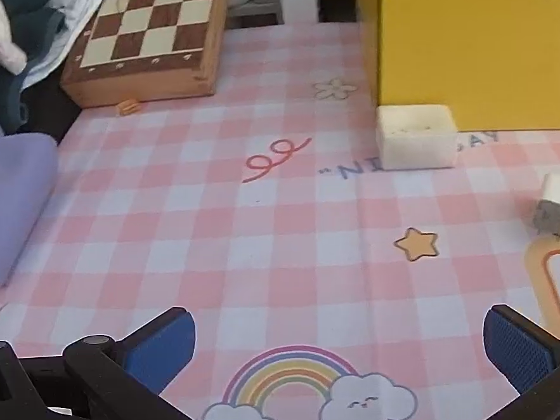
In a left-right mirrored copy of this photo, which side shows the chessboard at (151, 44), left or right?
right
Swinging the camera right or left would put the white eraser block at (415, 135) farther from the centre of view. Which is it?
left
